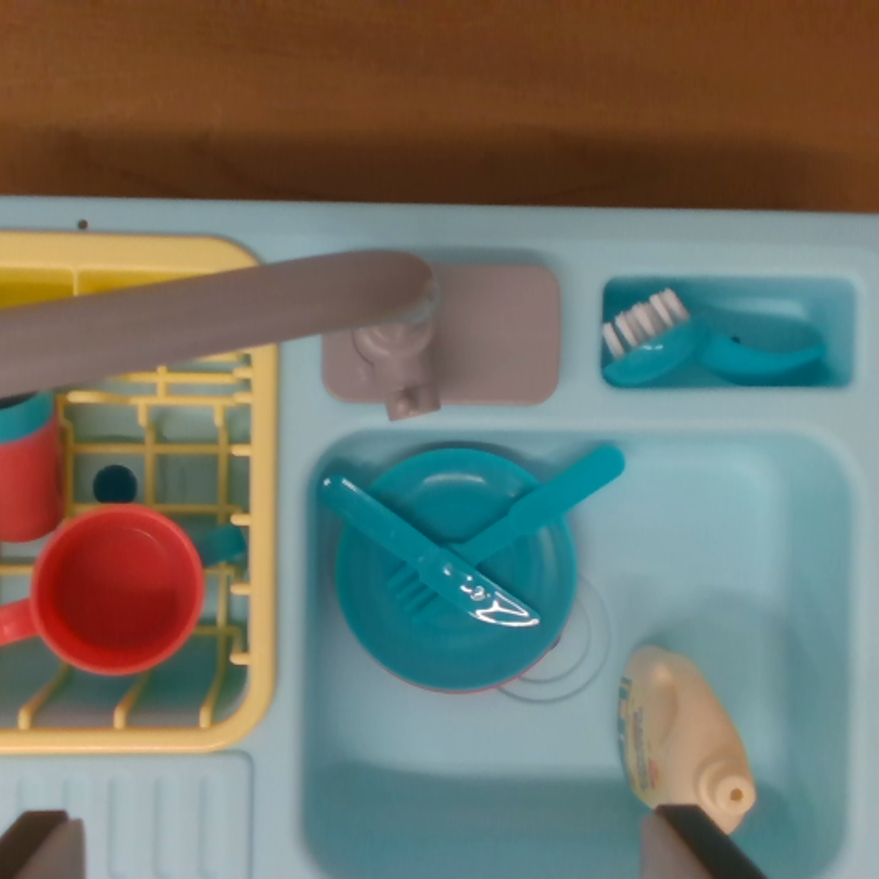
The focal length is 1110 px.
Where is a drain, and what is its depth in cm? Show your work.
Pixel: (579, 654)
Opposite edges: (532, 703), (603, 604)
Apparent size = √((603 - 532)² + (703 - 604)²) = 122 px
Actual size ≈ 5.0 cm
Distance = focal length × actual size / apparent size = 1110 × 5.0 / 122 = 45.5 cm
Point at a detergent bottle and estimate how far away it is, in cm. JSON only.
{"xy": [683, 755], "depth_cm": 38.5}
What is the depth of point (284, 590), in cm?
39.9
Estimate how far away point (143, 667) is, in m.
0.39
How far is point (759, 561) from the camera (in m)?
0.47
